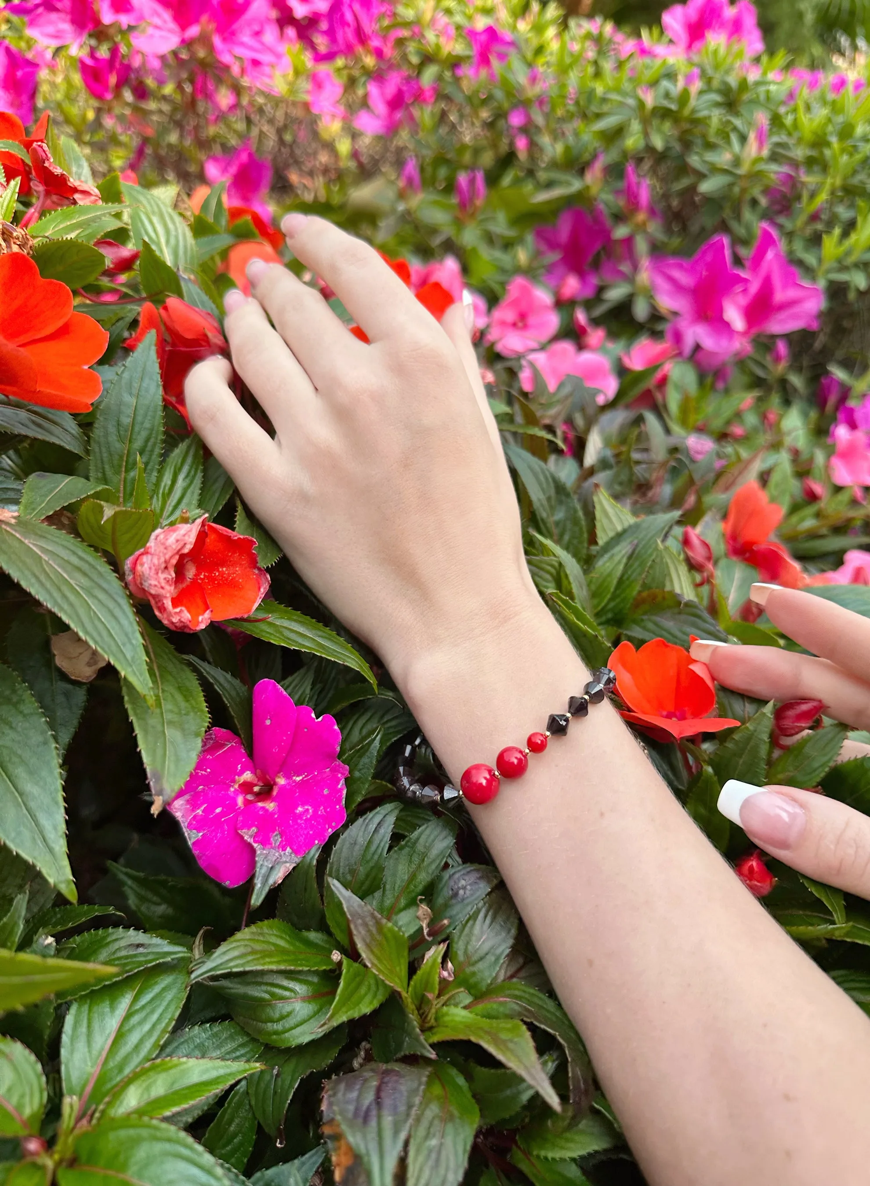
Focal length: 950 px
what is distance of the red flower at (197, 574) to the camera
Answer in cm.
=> Around 27.3 centimeters.
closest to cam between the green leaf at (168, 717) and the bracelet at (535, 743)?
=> The green leaf is closer to the camera.
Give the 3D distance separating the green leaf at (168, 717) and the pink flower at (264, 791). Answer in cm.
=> They're about 5.3 centimeters apart.
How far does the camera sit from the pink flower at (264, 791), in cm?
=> About 29.4 centimeters.
